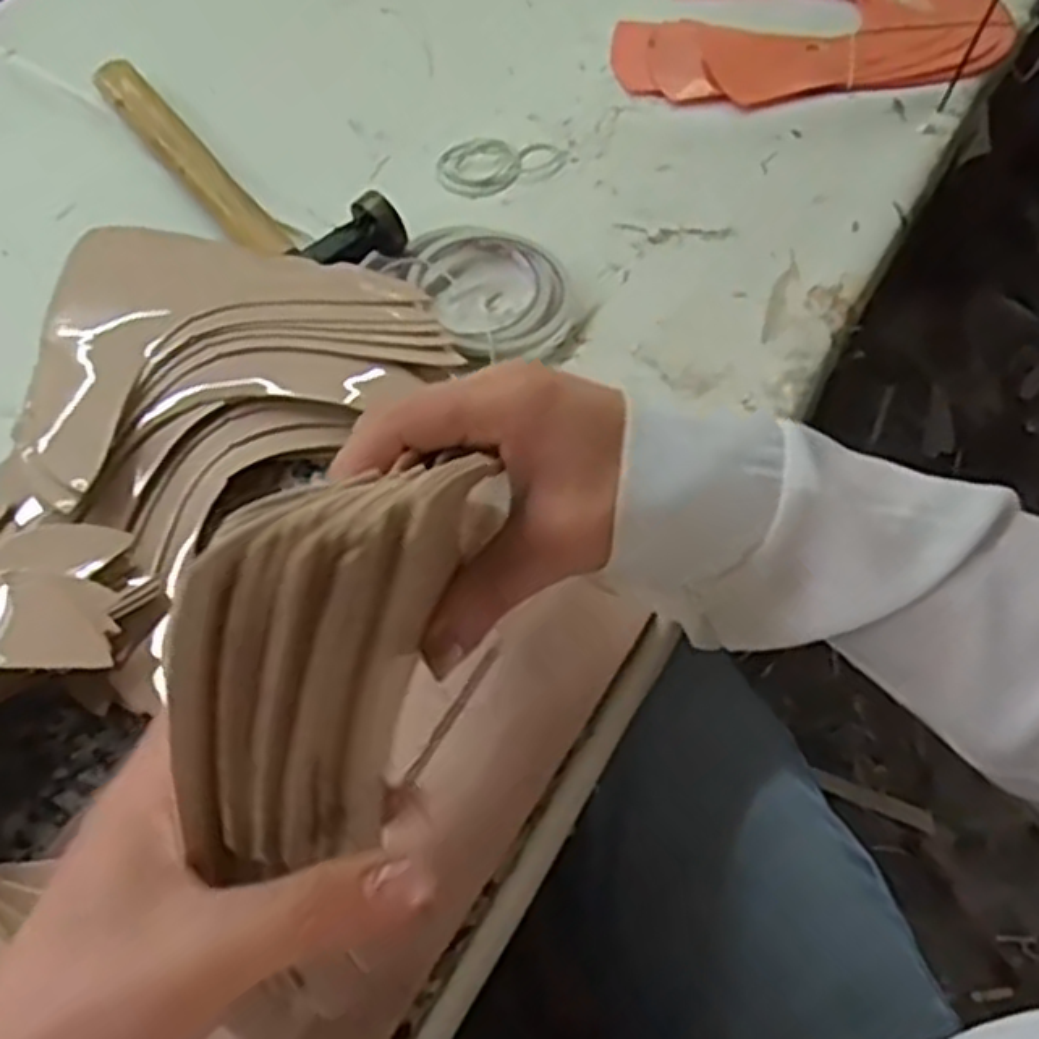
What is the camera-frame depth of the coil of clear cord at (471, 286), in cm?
56.1
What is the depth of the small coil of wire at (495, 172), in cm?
63.5
